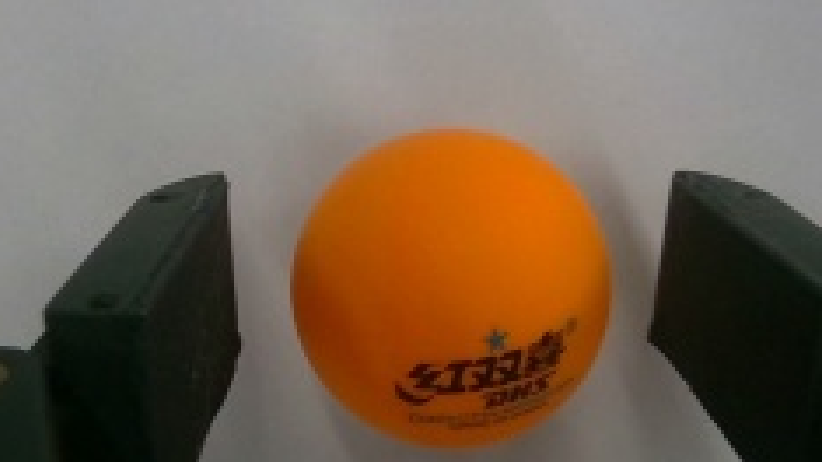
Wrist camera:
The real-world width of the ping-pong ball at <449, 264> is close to 3.5 centimeters.
